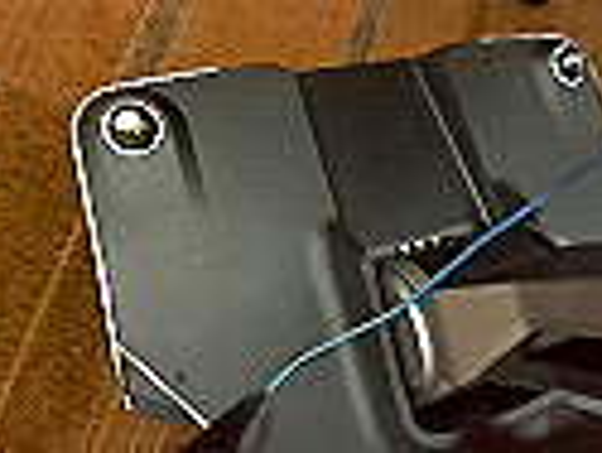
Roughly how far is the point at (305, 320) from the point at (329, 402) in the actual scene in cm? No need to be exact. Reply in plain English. A string stretched from the point at (305, 320) to the point at (329, 402) would measure 7 centimeters.
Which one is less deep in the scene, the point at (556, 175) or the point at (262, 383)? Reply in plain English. Measured from the camera, the closer of the point at (556, 175) and the point at (262, 383) is the point at (262, 383).
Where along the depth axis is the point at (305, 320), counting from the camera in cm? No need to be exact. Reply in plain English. The point at (305, 320) appears at a camera distance of 40 centimeters.
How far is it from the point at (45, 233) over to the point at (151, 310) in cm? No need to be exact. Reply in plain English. The segment joining the point at (45, 233) and the point at (151, 310) has a length of 35 centimeters.
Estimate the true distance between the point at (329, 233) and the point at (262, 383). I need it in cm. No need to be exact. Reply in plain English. Between the point at (329, 233) and the point at (262, 383), the distance is 15 centimeters.
